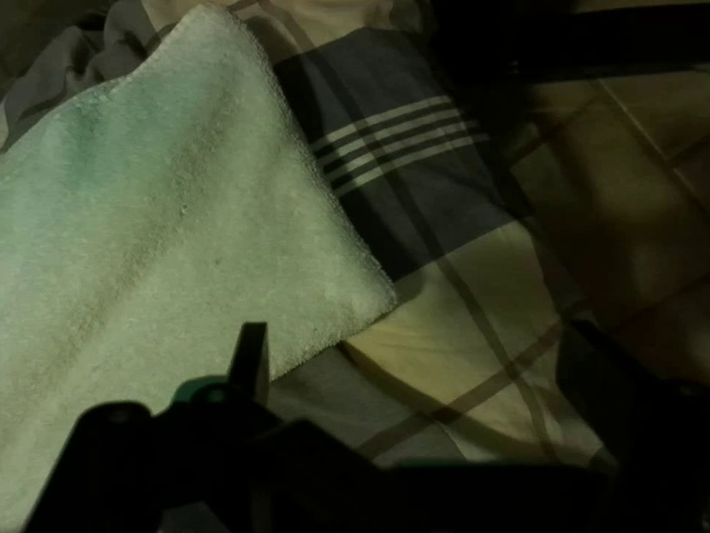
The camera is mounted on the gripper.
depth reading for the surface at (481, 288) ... 0.334 meters
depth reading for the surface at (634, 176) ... 0.860 meters
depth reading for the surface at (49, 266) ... 0.271 meters
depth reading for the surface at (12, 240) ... 0.287 meters
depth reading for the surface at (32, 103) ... 0.376 meters
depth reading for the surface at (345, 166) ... 0.335 meters
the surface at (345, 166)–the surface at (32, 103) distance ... 0.237 meters
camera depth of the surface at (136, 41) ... 0.371 meters
